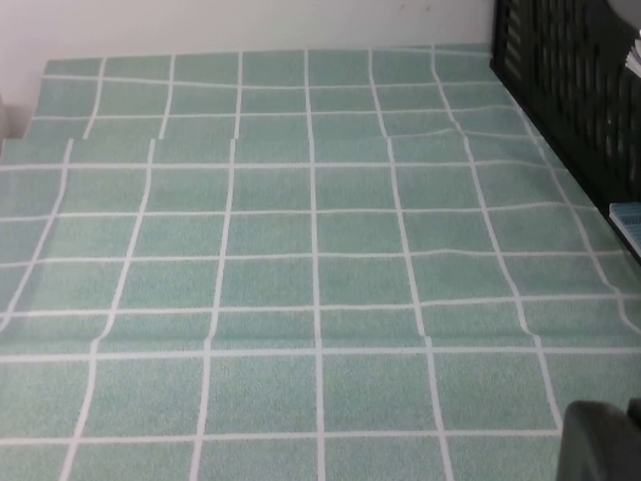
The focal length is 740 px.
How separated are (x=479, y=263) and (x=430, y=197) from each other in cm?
6.1

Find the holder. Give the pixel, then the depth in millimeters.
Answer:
(566,78), 438 millimeters

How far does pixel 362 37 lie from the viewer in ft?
1.860

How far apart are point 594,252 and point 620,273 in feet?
0.062

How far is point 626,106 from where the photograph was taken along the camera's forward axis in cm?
37.3

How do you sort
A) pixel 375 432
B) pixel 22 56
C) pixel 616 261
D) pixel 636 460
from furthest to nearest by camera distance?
1. pixel 22 56
2. pixel 616 261
3. pixel 375 432
4. pixel 636 460

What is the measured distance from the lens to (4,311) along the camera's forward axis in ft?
1.158

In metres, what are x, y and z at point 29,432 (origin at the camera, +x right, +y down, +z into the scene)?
(-0.116, 0.077, 0.298)

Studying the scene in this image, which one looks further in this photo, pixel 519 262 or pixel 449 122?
pixel 449 122

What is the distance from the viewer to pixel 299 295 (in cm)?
35.9

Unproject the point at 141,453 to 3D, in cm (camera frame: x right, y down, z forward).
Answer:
(-7.0, 8.3, 28.9)

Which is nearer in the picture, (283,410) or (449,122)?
(283,410)

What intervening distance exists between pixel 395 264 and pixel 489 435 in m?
0.110

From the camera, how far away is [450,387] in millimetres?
311

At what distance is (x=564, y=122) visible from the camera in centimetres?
44.6

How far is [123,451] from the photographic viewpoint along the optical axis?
0.290 m

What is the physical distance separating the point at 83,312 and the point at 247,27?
285 mm

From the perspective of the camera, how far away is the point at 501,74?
54.1cm
